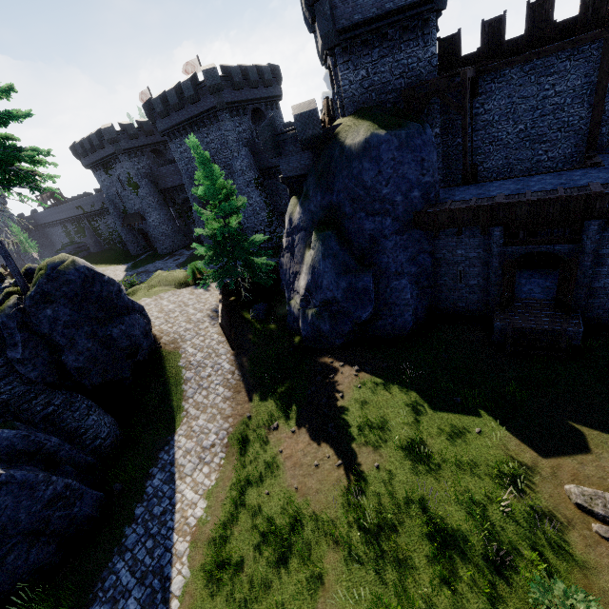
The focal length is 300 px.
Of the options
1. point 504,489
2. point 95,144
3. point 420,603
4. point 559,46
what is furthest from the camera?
point 95,144

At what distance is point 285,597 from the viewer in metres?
8.41

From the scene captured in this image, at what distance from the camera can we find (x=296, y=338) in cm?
1886

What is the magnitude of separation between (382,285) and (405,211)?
3.82 metres

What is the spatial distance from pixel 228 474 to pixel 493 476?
367 inches

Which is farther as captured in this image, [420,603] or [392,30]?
[392,30]

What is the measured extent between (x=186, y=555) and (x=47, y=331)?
9759 mm

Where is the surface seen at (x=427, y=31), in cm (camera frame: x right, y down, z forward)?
(603, -1334, 1490)

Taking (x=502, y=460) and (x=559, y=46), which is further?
(x=559, y=46)

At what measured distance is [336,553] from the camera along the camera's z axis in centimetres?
895

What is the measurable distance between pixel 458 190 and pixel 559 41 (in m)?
8.23

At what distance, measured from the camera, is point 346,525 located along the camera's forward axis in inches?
374

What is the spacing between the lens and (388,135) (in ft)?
47.3

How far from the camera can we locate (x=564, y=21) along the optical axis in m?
14.3

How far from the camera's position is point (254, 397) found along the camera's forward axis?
49.3 ft

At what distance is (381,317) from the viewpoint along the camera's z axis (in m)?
16.2

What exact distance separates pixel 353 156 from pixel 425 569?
16456 millimetres

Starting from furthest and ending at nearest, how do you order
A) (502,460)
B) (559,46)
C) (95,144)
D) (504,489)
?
1. (95,144)
2. (559,46)
3. (502,460)
4. (504,489)

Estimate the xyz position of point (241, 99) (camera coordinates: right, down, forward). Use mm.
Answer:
(-6329, -20508, 30453)

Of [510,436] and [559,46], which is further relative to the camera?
[559,46]

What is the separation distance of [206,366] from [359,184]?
499 inches

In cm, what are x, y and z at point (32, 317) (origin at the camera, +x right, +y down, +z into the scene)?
(-1028, 49, 1152)

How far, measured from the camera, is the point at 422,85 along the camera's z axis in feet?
52.5
